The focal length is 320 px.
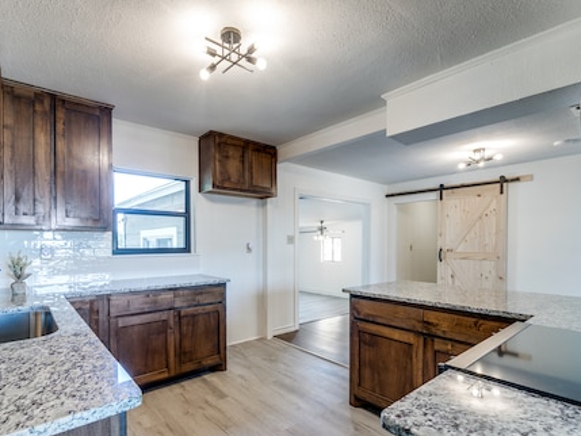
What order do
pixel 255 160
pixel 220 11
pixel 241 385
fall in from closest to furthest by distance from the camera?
1. pixel 220 11
2. pixel 241 385
3. pixel 255 160

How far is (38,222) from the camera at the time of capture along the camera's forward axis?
2.26m

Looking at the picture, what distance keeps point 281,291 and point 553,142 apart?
3591mm

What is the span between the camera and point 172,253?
332 cm

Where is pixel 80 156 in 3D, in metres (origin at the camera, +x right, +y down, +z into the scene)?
(-1.76, -0.50, 2.52)

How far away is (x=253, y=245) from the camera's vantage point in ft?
13.4

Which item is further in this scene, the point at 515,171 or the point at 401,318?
the point at 515,171

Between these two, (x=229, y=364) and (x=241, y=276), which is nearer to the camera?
(x=229, y=364)

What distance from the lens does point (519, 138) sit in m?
3.82

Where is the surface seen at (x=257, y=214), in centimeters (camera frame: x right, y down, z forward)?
(-46, -2, 415)

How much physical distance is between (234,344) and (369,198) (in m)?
3.51

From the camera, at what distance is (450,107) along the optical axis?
2.32 meters

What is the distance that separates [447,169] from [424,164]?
1.89 ft

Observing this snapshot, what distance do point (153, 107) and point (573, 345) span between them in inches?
120

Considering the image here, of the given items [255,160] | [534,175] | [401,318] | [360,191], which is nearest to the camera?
[401,318]

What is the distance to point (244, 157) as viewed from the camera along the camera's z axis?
11.8ft

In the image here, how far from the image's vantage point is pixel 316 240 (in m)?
8.30

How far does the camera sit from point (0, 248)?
7.54ft

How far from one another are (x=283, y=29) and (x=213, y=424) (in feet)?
8.34

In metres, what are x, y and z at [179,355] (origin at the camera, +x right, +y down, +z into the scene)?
(-1.02, 1.26, 2.68)

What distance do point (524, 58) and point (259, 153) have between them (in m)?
2.42

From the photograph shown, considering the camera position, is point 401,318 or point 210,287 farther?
point 210,287

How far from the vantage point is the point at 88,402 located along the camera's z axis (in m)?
0.66
